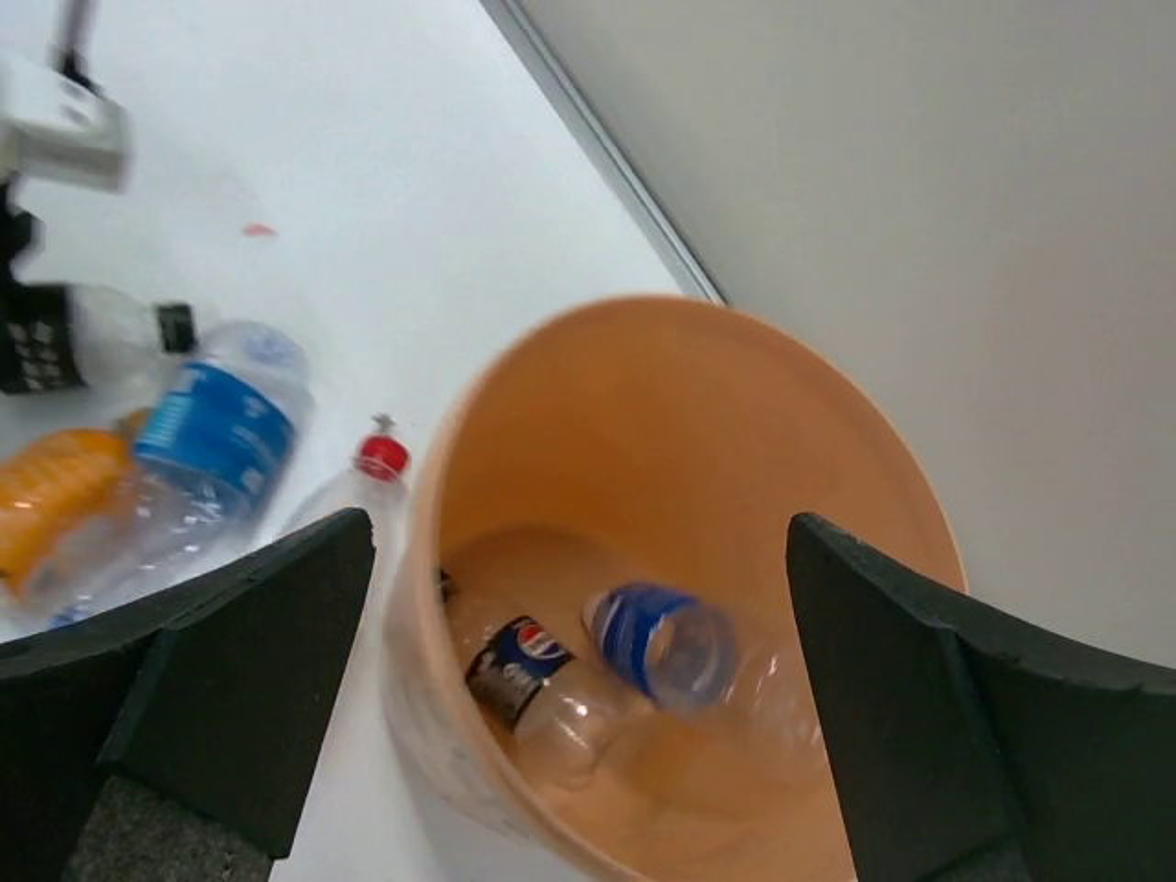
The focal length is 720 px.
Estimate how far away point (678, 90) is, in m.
0.641
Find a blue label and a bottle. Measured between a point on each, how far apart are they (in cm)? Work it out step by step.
Blue label: at (214, 427), depth ≈ 39.6 cm
Bottle: at (704, 662), depth ≈ 42.6 cm
Difference in the image plane ≈ 30.8 cm
Depth difference = 42.6 - 39.6 = 3.0 cm
Distance = √(difference in the image plane² + depth difference²) = √(30.8² + 3.0²) = 30.9 cm
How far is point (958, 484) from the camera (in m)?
0.568
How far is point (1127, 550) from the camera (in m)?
0.482
